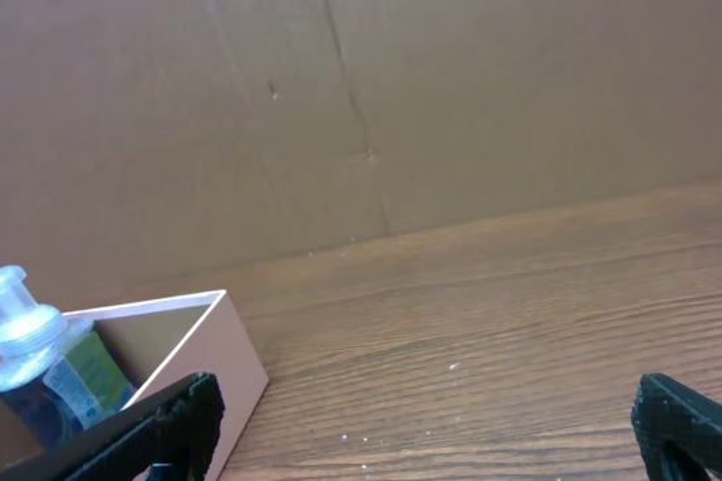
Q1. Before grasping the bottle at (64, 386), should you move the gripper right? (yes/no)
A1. No

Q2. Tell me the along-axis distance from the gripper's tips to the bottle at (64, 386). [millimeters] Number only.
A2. 184

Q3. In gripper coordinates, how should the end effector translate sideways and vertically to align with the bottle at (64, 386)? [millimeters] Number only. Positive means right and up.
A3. [-281, -174]

